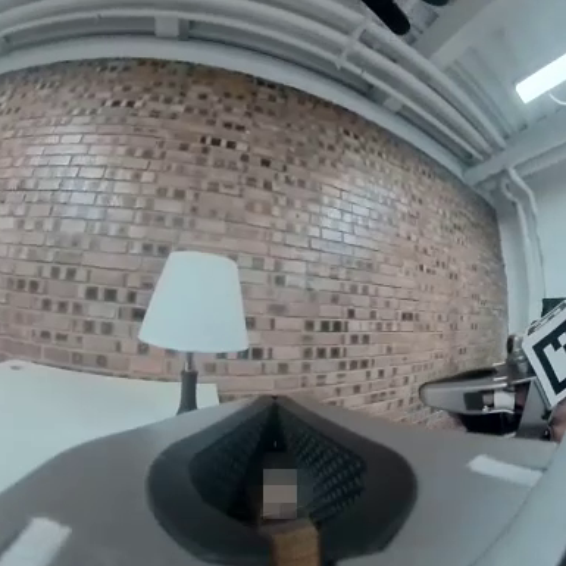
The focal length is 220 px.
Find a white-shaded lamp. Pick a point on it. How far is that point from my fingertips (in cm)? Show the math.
Where the fingertips would meet: at (285, 389), depth: about 11.0 cm
White-shaded lamp: at (194, 310), depth: about 35.0 cm
Ahead = object depth - fingertip depth = 35.0 - 11.0 = 24.0 cm
Right of the fingertips: about -13.1 cm
Down from the fingertips: about -1.6 cm
Distance = sqrt(ahead^2 + right^2 + down^2) = sqrt(24.0^2 + (-13.1)^2 + (-1.6)^2) = 27.4 cm
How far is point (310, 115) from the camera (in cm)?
108.7
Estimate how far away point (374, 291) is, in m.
1.060
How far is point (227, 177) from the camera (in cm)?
88.2
